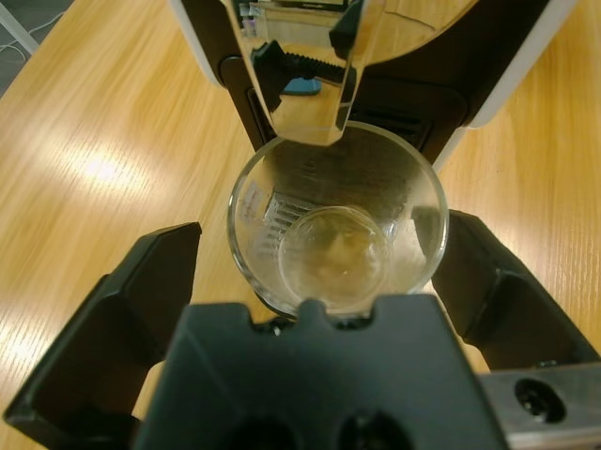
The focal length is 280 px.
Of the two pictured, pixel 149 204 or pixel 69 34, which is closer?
pixel 149 204

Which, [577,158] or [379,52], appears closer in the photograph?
[379,52]

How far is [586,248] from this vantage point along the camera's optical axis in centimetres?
18.8

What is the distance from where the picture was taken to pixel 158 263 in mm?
90

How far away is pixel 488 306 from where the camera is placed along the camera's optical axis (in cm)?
8.0

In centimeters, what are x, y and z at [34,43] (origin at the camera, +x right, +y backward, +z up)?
(-108.7, -104.7, 79.7)

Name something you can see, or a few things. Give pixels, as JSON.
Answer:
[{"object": "glass tumbler", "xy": [338, 220]}, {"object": "coffee", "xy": [335, 258]}]

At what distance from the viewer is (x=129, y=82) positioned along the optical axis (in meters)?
0.266

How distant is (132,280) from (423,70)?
0.100m

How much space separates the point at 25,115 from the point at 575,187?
48.7 cm

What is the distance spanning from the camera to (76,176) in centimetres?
23.8

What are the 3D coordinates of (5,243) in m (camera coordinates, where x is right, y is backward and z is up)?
(-0.250, -0.224, 0.000)

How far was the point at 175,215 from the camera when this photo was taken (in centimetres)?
21.9

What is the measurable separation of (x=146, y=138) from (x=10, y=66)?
2000 millimetres

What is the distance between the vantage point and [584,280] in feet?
0.598

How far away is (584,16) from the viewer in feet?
0.832

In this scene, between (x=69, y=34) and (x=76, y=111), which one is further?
(x=69, y=34)
